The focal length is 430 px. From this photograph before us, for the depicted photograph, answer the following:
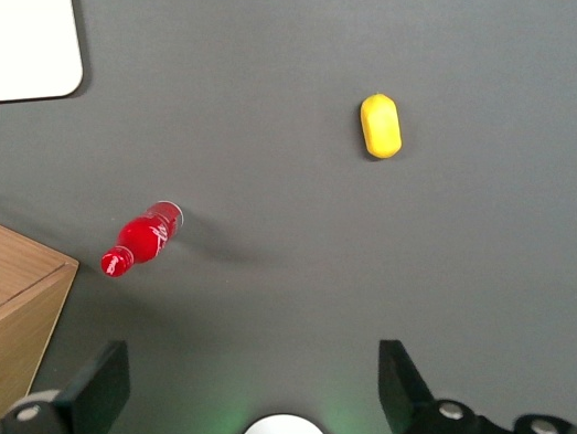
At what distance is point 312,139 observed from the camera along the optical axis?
588 millimetres

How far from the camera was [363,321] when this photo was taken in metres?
0.661

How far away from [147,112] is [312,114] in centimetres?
22.8

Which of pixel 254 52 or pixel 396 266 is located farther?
pixel 396 266

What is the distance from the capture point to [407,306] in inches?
25.80

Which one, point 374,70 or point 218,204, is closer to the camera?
point 374,70

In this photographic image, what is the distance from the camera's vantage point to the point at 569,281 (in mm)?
649

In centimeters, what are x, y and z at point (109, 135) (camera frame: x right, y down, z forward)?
(-25.0, -11.5, 58.3)

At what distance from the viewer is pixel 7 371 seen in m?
0.537

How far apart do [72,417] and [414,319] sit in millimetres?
618

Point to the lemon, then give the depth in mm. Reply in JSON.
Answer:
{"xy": [381, 125], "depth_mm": 536}

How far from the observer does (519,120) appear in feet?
1.922

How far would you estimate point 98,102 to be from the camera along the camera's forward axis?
571 millimetres

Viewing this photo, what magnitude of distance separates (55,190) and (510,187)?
653mm

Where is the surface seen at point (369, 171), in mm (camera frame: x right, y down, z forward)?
(113, -64, 601)

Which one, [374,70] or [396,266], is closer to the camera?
[374,70]

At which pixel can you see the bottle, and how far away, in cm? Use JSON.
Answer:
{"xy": [143, 239], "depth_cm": 48.5}

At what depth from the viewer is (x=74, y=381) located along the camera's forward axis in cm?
11.3

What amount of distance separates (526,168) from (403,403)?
1.944 feet
